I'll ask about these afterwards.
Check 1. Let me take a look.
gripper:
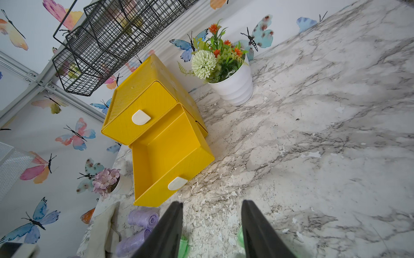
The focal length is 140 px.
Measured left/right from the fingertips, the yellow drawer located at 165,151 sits 121 mm to the left.
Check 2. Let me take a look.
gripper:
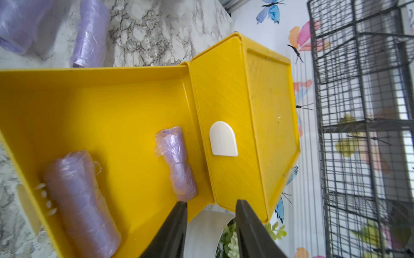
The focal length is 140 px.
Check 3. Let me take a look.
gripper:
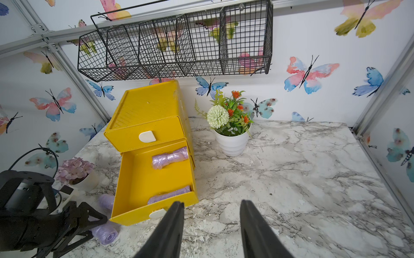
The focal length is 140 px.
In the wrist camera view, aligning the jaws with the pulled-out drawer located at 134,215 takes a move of 161 mm to the left and 208 mm down.
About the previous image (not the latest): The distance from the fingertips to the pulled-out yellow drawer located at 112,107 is 162 mm.
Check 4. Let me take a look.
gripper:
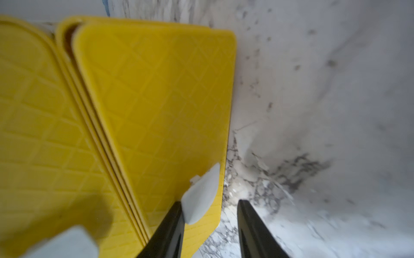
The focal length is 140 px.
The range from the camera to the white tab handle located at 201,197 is 101 mm.
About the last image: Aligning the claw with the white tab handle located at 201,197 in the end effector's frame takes 5 mm to the left and 3 mm up.
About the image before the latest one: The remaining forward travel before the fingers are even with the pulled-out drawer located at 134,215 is 137 mm.
